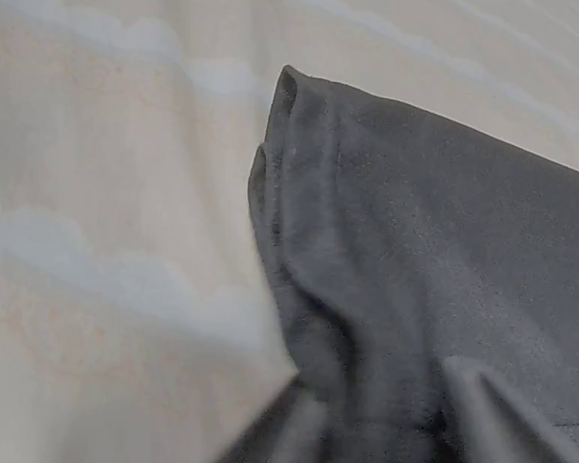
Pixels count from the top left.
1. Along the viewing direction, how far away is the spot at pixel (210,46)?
137 millimeters, roughly.
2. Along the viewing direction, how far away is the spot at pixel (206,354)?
94 millimeters, roughly.
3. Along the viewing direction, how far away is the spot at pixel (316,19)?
159 millimeters, roughly.
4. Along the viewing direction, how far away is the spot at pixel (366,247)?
115 millimeters, roughly.
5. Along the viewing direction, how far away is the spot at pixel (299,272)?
108 millimeters, roughly.
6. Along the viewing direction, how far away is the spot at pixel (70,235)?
98 millimeters, roughly.
